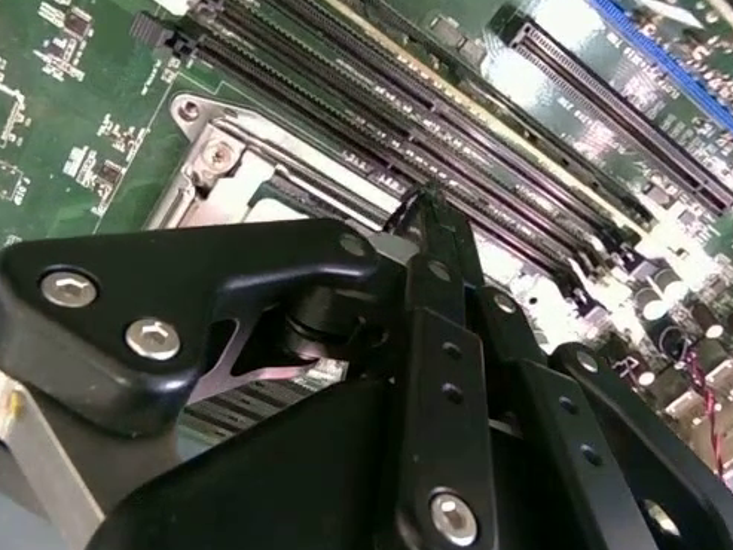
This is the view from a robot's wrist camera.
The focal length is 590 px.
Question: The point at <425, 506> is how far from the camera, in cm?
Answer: 6.5 cm

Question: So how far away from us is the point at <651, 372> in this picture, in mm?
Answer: 211 mm

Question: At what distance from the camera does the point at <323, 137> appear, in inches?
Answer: 6.5 in

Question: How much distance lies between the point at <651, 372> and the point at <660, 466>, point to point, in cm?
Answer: 12.7 cm

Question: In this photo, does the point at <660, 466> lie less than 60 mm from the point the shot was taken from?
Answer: Nope

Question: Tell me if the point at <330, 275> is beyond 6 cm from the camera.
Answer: Yep

